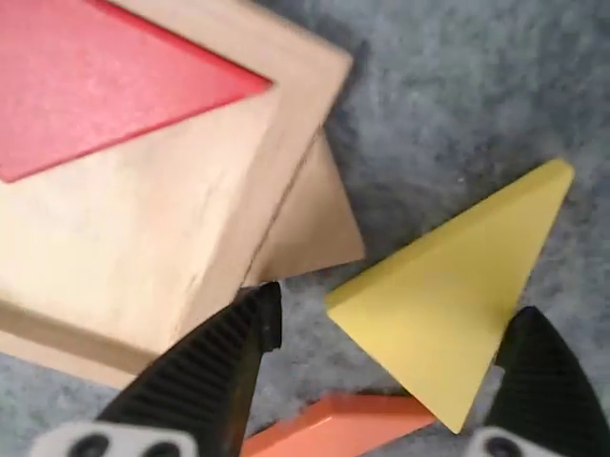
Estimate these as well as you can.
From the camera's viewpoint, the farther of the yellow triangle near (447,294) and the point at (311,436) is the point at (311,436).
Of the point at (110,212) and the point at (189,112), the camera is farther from the point at (110,212).
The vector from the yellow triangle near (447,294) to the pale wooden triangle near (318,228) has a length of 38 millimeters.
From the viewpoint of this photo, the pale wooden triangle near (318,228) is 104 millimeters away.
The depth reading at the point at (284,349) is 139 millimeters.
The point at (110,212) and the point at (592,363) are 149 millimeters apart.
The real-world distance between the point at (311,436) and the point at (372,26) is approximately 128 millimeters.
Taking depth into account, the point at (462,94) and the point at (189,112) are 60 millimeters apart.
